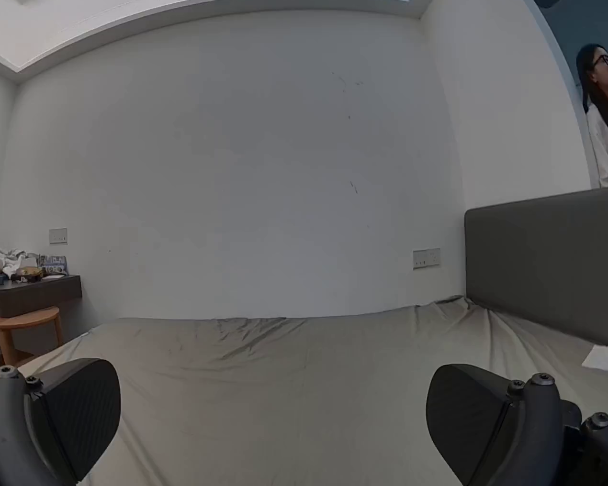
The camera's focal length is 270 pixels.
Prompt: How long would a straight line from point column 399, row 4 to point column 349, row 34 be, in metres? Roughly is fine.
Response: 0.5 m

Prompt: How far does the camera sit from point column 342, row 358, in metres? Roughly is fine.
Response: 0.9 m

Prompt: How far back from the lens is point column 252, row 58, in metres? Roughly is fine.
Response: 1.3 m

Prompt: How far does point column 349, row 34 lie from the point of view of this shot, in metres? Roughly is fine.
Response: 1.4 m

Prompt: How much extra distance from the camera does point column 399, row 4 have compared with point column 322, row 368, in metres? Roughly is fine.
Response: 0.5 m

Prompt: Give an estimate of the distance between point column 342, row 358 and point column 294, row 51. In metres, please. Roughly is fine.
Response: 1.6 m

Prompt: What's the depth of point column 294, row 51 in this frame, in metres? Roughly is fine.
Response: 1.3 m

